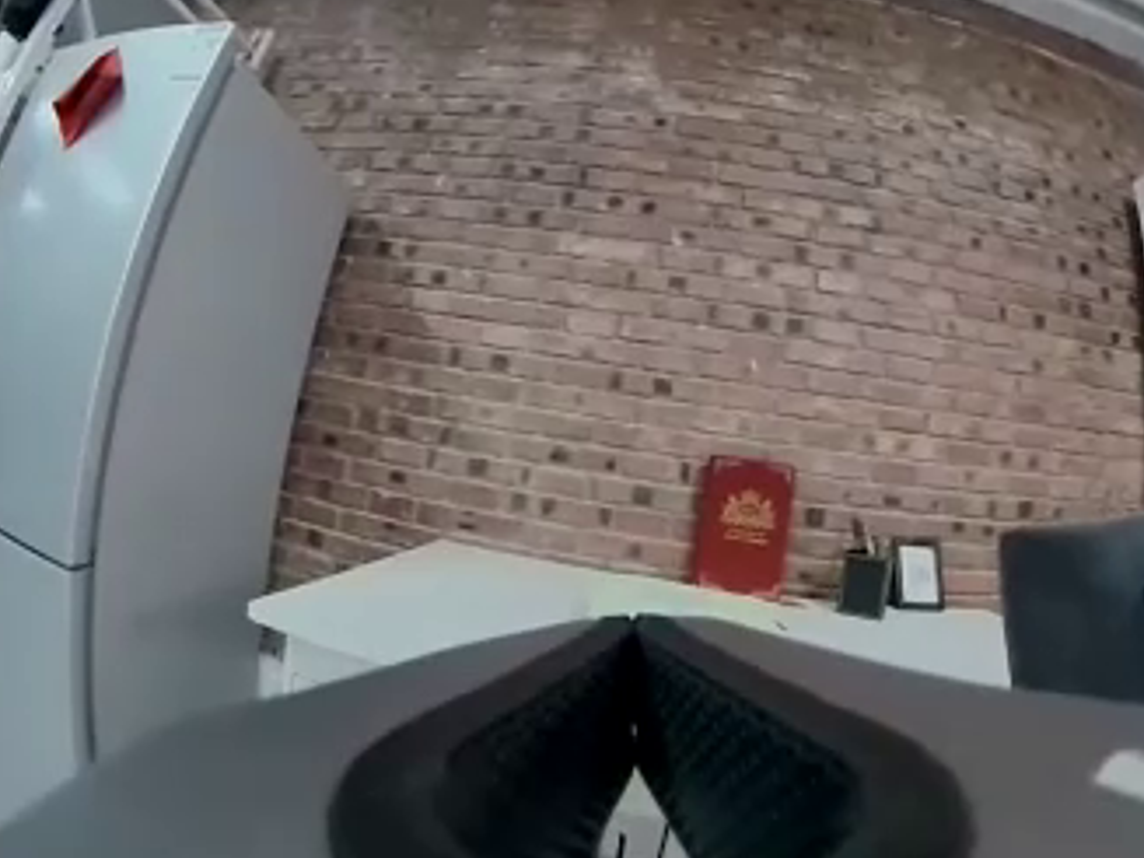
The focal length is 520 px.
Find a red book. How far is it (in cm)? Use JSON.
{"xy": [746, 527], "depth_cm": 102.0}
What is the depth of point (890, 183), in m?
1.252
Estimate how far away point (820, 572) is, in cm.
106.3
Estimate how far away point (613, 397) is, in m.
1.139
